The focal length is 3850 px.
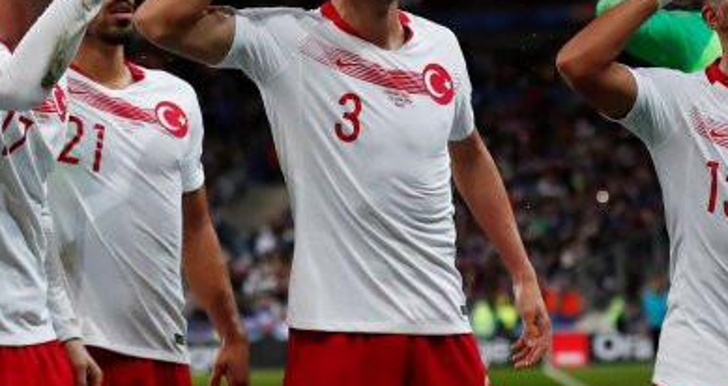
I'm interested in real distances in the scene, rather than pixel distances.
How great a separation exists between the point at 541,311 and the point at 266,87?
4.31ft

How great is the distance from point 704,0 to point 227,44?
1536 mm

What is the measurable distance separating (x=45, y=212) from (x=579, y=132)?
212 feet

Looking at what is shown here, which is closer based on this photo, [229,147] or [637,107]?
[637,107]

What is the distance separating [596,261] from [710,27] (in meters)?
53.5

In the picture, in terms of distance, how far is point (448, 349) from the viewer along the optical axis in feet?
41.1

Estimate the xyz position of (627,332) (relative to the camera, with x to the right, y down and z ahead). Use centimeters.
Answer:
(435, 230, 6357)

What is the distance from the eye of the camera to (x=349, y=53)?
41.5 ft

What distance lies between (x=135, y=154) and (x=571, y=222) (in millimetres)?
58008

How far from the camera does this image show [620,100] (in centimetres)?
1160

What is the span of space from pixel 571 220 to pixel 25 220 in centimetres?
5928

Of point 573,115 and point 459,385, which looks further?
point 573,115

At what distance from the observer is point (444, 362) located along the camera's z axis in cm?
1250

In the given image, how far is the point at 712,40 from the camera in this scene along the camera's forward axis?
1391cm

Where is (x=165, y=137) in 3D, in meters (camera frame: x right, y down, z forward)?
(-0.68, -0.19, 13.14)

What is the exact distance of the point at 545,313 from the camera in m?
13.3

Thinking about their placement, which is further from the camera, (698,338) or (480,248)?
(480,248)

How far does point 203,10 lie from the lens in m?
12.0

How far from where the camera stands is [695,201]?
11717mm

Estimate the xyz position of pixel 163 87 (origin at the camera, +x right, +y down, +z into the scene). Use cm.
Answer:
(-70, -37, 1343)

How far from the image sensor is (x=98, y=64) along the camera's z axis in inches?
521
